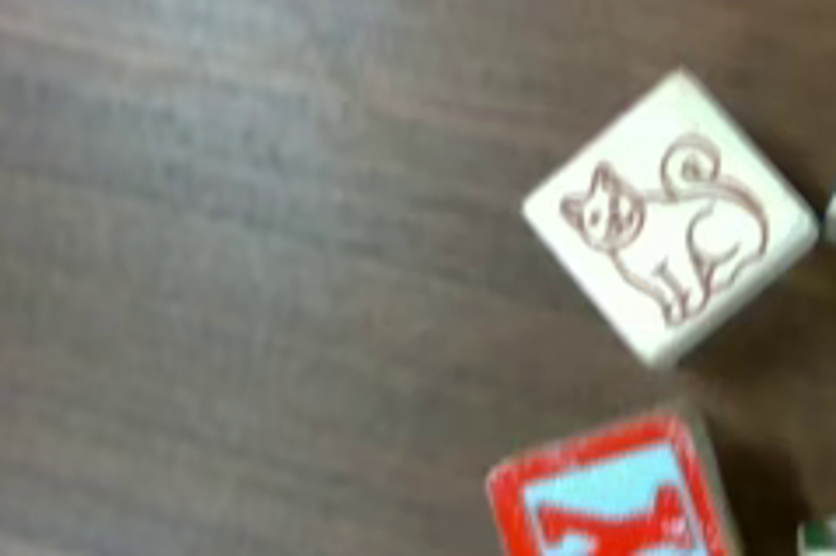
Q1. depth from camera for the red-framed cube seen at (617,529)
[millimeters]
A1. 155 millimeters.

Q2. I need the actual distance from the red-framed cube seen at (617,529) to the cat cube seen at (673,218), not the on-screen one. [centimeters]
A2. 4.3 centimeters.

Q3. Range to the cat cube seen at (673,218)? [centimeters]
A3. 15.6 centimeters.

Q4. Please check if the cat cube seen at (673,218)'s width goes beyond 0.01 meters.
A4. Yes.

